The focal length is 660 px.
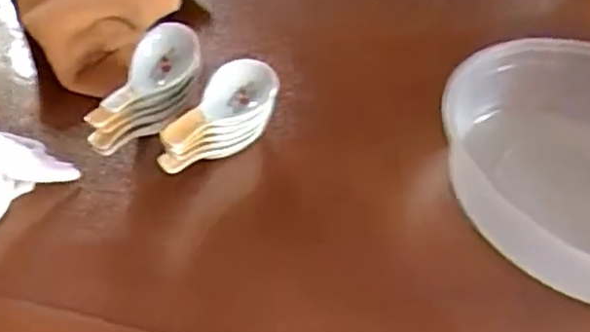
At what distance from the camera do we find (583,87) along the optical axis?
57.6 centimetres

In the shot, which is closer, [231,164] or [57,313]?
[57,313]

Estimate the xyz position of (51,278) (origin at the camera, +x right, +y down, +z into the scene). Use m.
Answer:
(-0.153, 0.071, 0.404)

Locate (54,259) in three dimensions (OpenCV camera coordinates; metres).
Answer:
(-0.156, 0.061, 0.418)

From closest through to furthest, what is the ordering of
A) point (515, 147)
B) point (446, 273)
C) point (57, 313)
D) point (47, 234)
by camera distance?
point (57, 313) < point (47, 234) < point (446, 273) < point (515, 147)

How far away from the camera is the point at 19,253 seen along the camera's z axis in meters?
0.42

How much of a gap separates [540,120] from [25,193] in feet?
1.35

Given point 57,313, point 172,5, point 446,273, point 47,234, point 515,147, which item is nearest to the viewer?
point 57,313

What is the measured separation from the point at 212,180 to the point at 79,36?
6.25 inches

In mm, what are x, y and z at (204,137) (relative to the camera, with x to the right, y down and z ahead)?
(-62, -19, 451)

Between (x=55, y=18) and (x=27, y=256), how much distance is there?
0.22m

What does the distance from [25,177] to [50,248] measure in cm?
5.7

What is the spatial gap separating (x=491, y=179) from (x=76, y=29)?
0.34 metres

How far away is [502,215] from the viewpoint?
507mm

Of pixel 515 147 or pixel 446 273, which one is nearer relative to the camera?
pixel 446 273

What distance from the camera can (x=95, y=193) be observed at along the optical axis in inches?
18.20

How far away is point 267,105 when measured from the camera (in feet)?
1.59

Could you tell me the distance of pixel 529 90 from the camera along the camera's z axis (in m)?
0.57

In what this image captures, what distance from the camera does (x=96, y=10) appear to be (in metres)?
0.54

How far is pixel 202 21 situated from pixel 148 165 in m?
0.22

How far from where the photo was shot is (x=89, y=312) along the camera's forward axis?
0.40 metres

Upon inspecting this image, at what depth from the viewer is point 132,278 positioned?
16.36 inches
